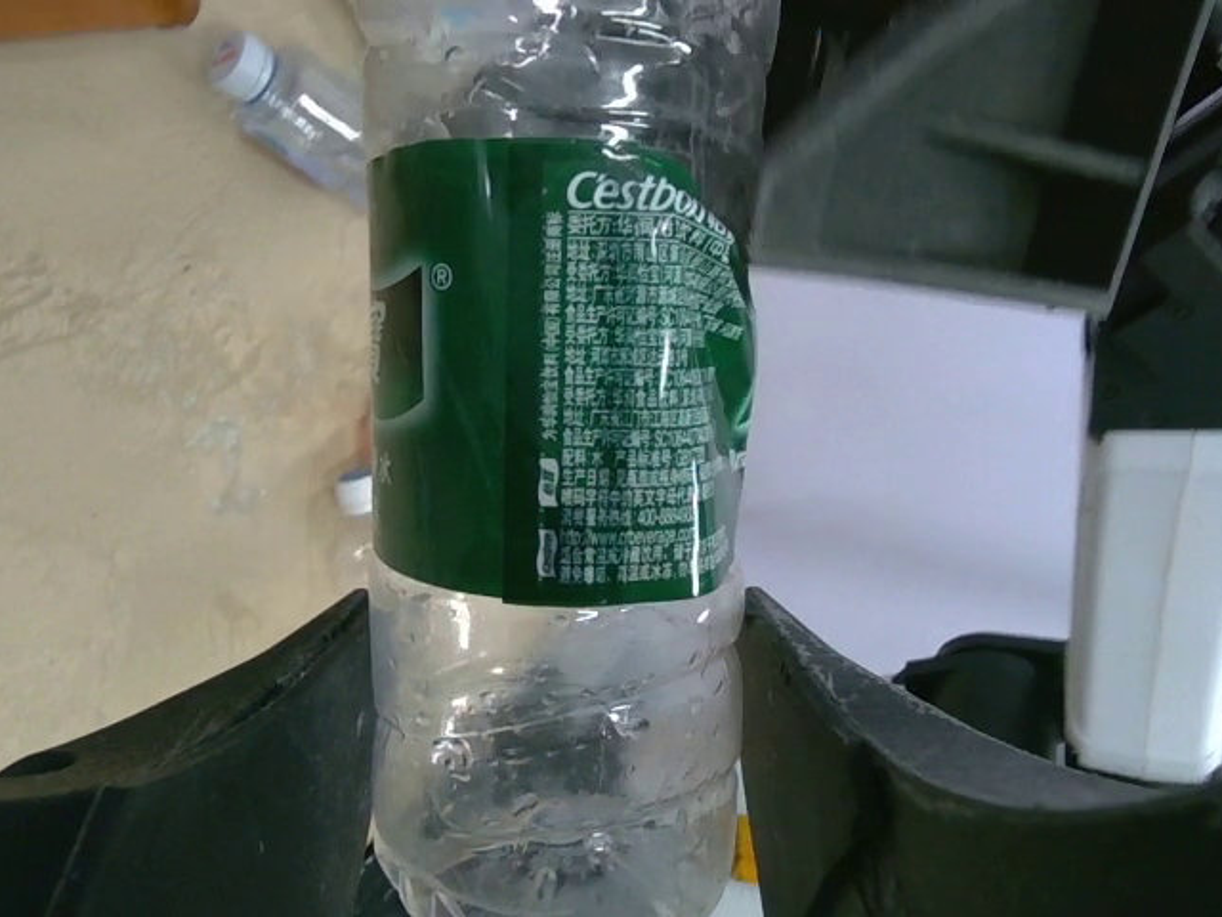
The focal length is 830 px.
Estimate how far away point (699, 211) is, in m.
0.104
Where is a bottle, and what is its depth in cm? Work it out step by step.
Position in the image: (298, 113)
Endpoints: (273, 152), (330, 70)
Span in the image = √((330 − 273)² + (152 − 70)²) = 100 px
Real span ≈ 5.8 cm
Depth = focal length × real span / span in the image = 830 × 5.8 / 100 = 48.1 cm
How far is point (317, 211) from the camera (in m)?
0.511
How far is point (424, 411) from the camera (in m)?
0.105
